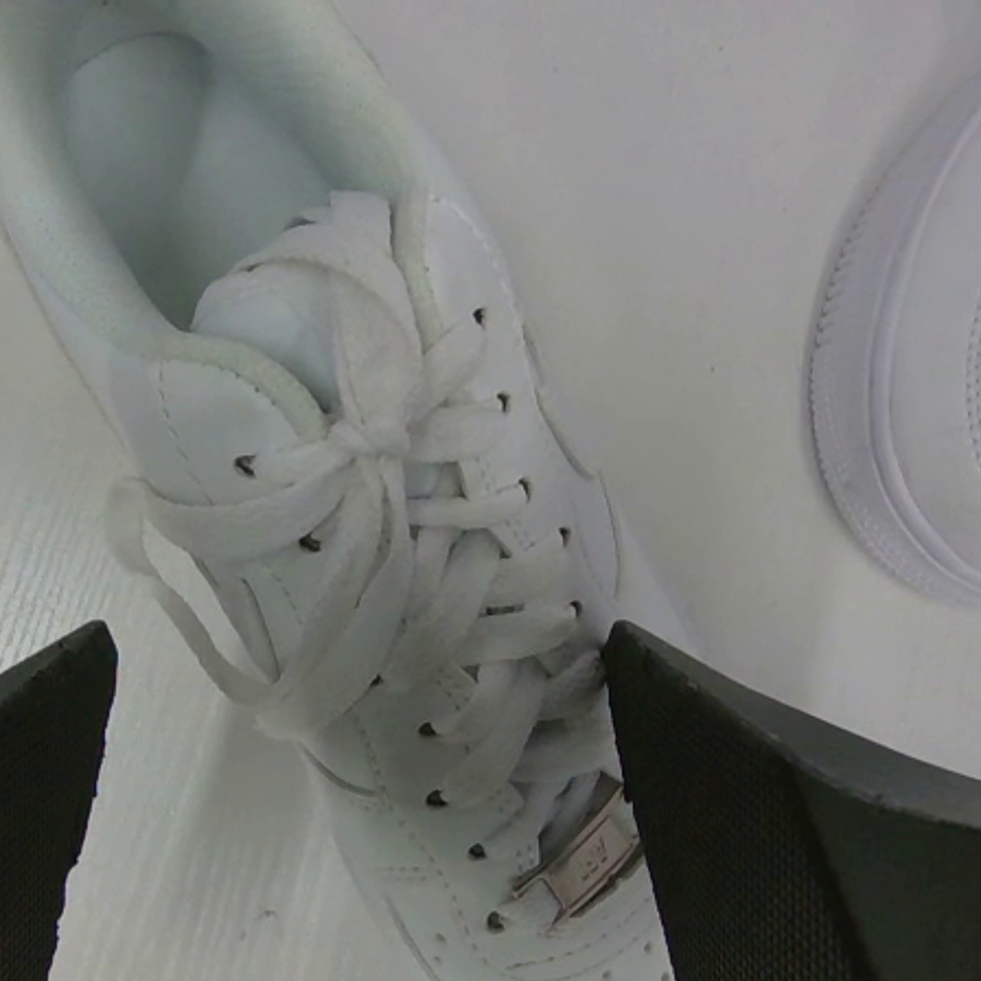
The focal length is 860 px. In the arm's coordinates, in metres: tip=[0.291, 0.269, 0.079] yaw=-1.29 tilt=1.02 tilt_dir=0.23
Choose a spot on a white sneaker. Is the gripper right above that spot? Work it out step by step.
White sneaker: pixel (942, 351)
Going straight down, the gripper lands at: (354, 646)
Error right in the image: about 0.143 m
Error up in the image: about 0.069 m
Image right, in the arm's axes = (cos(yaw), sin(yaw)) = (cos(-1.29), sin(-1.29)) = (0.277, -0.961)
Image up, in the arm's axes = (-sin(yaw), cos(yaw)) = (0.961, 0.277)
Move = error right * image right + error up * image up = 0.143 * (0.277, -0.961) + 0.069 * (0.961, 0.277) = (0.106, -0.118) m
Goal = tip + move = (0.291, 0.269) + (0.106, -0.118) = (0.397, 0.151) m
Length of the move = sqrt(0.106^2 + (-0.118)^2) = 0.159 m
Lined up (within 0.02 m)? 0.159 >= 0.02, so no
